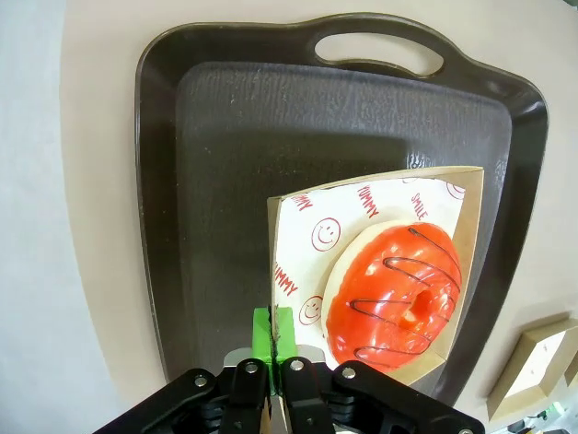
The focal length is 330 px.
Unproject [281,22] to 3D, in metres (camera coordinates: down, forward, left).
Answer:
(-0.124, 0.189, 0.004)

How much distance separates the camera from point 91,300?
0.23 m

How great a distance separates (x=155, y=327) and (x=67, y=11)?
248 millimetres

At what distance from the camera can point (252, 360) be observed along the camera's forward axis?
10.3 cm

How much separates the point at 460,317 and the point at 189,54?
0.32 meters

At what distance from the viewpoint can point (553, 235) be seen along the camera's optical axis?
0.28 m

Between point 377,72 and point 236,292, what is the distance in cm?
19.0

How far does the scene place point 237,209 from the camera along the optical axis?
0.23 m

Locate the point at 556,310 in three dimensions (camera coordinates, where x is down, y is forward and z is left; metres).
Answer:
(0.119, 0.324, -0.351)

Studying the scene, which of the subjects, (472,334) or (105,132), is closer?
(105,132)

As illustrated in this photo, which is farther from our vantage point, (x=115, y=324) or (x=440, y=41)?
(x=115, y=324)

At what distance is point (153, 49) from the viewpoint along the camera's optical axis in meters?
0.17

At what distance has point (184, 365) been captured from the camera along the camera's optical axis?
0.26 metres

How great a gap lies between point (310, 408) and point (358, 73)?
200 mm

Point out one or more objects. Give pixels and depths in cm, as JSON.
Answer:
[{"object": "paper-lined cardboard box", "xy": [379, 193], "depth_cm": 15.7}, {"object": "red-glazed donut", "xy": [393, 291], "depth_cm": 14.8}]

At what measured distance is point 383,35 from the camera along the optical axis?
0.645 ft

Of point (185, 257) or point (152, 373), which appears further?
point (152, 373)

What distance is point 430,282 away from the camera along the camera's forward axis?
0.509 feet
